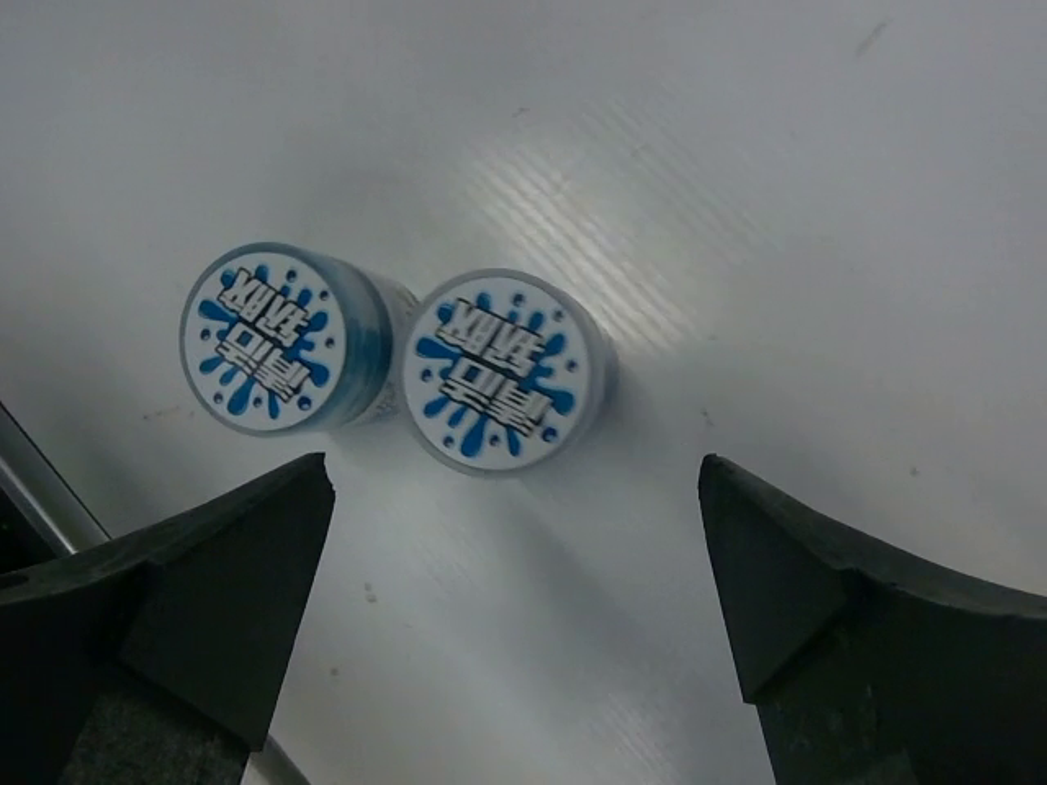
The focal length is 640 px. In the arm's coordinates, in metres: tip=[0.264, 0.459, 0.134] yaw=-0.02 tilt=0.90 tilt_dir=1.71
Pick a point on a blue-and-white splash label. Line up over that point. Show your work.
Blue-and-white splash label: at (496, 355)
Spot straight below the gripper: (547, 455)
Offset right in the image ≈ -0.016 m
Offset up in the image ≈ 0.029 m
Image right, in the arm's axes = (cos(yaw), sin(yaw)) = (cos(-0.02), sin(-0.02)) = (1.000, -0.020)
Image up, in the arm's axes = (-sin(yaw), cos(yaw)) = (0.020, 1.000)
Move = offset right × image right + offset up × image up = -0.016 × (1.000, -0.020) + 0.029 × (0.020, 1.000) = (-0.015, 0.029) m
Goal = tip + move = (0.264, 0.459) + (-0.015, 0.029) = (0.249, 0.488) m
Distance to move = √((-0.015)² + 0.029²) = 0.033 m
Lined up before the move (within 0.02 m)? 0.033 ≥ 0.02, so no
